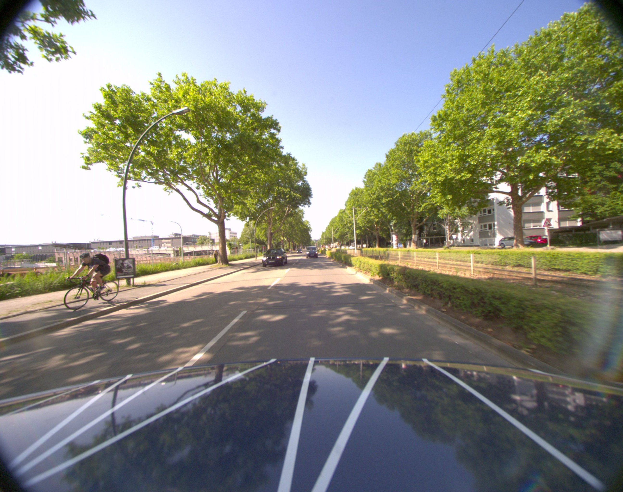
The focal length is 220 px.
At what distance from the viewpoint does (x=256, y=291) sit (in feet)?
29.3

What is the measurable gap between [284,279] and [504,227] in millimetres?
44642

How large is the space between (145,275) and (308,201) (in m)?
33.1

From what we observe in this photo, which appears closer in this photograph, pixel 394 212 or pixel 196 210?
pixel 196 210

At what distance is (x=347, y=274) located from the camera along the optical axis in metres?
13.1

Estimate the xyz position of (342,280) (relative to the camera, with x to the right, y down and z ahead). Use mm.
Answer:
(1485, 1597, 10739)

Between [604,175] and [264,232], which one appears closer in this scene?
[604,175]

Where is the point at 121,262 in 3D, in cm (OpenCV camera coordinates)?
(-875, 65, 1004)

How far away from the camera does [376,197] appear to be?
4116 cm

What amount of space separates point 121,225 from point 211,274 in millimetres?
6384

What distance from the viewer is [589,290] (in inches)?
241

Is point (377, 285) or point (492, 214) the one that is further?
point (492, 214)

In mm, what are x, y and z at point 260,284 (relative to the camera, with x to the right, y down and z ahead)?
(-2581, 1761, 10816)

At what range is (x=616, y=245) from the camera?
18650mm

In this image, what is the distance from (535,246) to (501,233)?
16305mm

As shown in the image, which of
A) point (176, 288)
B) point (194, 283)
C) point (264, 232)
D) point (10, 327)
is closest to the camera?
point (10, 327)

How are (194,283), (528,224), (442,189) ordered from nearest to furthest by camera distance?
(194,283) < (442,189) < (528,224)

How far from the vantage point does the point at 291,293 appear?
8.14 meters

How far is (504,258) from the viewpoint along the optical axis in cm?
1119

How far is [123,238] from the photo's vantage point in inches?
403

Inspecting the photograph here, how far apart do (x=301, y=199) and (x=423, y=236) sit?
3700 cm

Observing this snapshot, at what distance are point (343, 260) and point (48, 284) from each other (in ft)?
56.7

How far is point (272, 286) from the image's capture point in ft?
32.0
